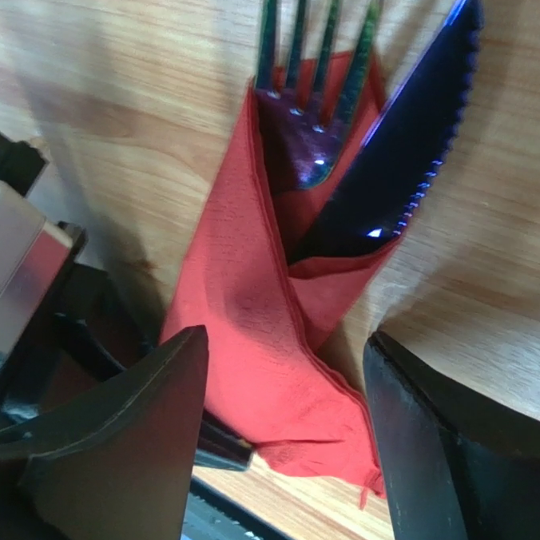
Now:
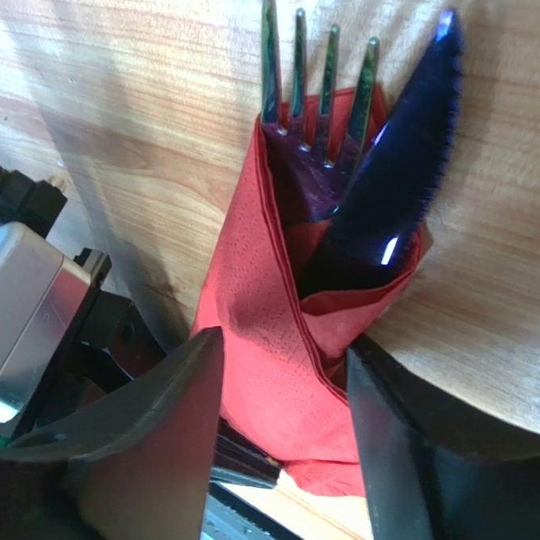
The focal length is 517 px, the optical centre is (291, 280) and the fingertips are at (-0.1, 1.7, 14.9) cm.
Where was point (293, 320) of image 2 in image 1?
[279, 288]
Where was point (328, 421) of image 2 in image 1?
[306, 396]
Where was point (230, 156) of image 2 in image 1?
[217, 122]
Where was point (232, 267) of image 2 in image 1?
[216, 235]
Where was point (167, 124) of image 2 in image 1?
[152, 89]
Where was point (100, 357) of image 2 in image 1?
[75, 329]
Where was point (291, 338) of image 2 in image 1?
[275, 307]
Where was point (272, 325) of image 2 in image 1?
[256, 294]
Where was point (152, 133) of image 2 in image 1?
[136, 98]
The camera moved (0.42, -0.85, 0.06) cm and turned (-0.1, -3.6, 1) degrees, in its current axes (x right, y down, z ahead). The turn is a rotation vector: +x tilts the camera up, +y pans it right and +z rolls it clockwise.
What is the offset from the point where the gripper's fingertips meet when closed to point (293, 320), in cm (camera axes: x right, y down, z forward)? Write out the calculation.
Same point in image 1: (279, 288)
Lens distortion: small
With the camera's turn undone = (279, 288) rotated by (0.1, 3.6, -1) degrees = (312, 287)
Parallax in y = 287 - 320 = -33 px
Pixels from centre = 287 - 280 = 7 px
Depth = (focal length * move down - pixels from centre * move ahead) / parallax = (517 * (-0.85) - 7 * 0.06) / (-33) = (-439.45 - 0.42) / (-33) = -439.87 / (-33) = 13.3 cm
Right of the camera = (x - centre x) * depth / focal length = (293 - 291) * 13.3 / 517 = 0.1 cm
Down from the camera = (y - centre y) * depth / focal length = (320 - 280) * 13.3 / 517 = 1.0 cm
Offset = (right, down, depth) - fingertips = (0.1, 1.0, 13.3) - (-0.1, 1.7, 14.9) = (0.2, -0.7, -1.6) cm
Would closing now pinch that exact spot? maybe
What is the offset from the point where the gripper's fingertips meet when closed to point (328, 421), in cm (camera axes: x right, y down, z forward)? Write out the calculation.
Same point in image 1: (306, 396)
Lens distortion: small
With the camera's turn undone = (306, 396) rotated by (0.1, 3.6, -1) degrees = (341, 395)
Parallax in y = 395 - 421 = -26 px
Pixels from centre = 395 - 280 = 115 px
Depth = (focal length * move down - pixels from centre * move ahead) / parallax = (517 * (-0.85) - 115 * 0.06) / (-26) = (-439.45 - 6.9) / (-26) = -446.35 / (-26) = 17.2 cm
Right of the camera = (x - centre x) * depth / focal length = (328 - 291) * 17.2 / 517 = 1.2 cm
Down from the camera = (y - centre y) * depth / focal length = (421 - 280) * 17.2 / 517 = 4.7 cm
Offset = (right, down, depth) - fingertips = (1.2, 4.7, 17.2) - (-0.1, 1.7, 14.9) = (1.3, 3.0, 2.3) cm
Would closing now pinch that exact spot? no
